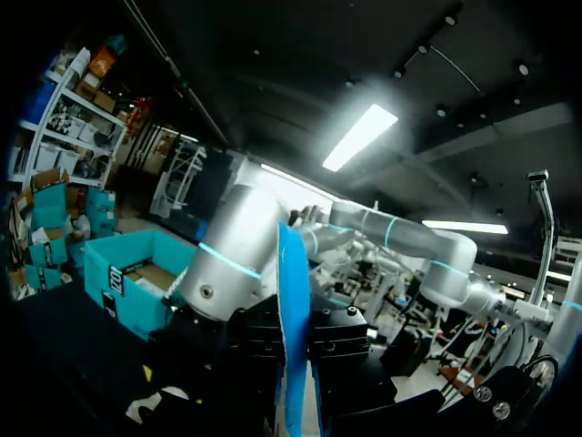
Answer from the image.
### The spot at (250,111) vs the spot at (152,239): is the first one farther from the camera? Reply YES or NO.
YES

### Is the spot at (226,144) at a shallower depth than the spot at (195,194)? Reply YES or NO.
NO

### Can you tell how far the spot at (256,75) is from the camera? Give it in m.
2.14

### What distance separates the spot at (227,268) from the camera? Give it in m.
0.21

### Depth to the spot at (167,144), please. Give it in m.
3.24

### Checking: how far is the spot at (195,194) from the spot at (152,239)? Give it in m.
1.27

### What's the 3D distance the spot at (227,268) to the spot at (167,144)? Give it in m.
4.46

